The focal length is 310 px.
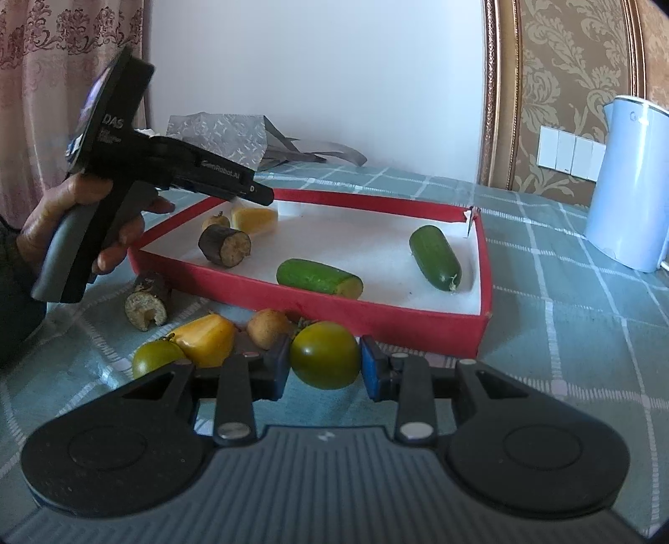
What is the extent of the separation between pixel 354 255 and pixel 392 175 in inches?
13.73

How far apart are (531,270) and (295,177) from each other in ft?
1.41

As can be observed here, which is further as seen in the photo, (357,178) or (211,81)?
(211,81)

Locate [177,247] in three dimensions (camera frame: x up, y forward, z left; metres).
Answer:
(0.020, 0.319, 0.162)

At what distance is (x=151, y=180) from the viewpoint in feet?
0.65

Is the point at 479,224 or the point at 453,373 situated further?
the point at 479,224

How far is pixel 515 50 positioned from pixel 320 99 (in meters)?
0.53

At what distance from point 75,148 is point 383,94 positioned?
0.74 m

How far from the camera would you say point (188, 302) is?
240 millimetres

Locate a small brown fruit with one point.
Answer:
[216,220]

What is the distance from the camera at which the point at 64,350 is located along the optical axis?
17.7cm

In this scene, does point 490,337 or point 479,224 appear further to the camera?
point 479,224

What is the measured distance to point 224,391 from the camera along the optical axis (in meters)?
0.07

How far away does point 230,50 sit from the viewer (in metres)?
0.81

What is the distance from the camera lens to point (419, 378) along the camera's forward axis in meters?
0.08

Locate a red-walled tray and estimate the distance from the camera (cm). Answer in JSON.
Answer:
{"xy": [376, 318], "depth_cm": 18.4}

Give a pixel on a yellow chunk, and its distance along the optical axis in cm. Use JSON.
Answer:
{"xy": [255, 219], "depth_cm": 32.8}

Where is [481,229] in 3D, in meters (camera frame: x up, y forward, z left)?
(0.035, 0.272, -0.150)

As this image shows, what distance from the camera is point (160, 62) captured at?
93.6cm

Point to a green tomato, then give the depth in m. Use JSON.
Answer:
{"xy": [325, 355], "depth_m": 0.125}

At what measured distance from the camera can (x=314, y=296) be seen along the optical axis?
192 mm
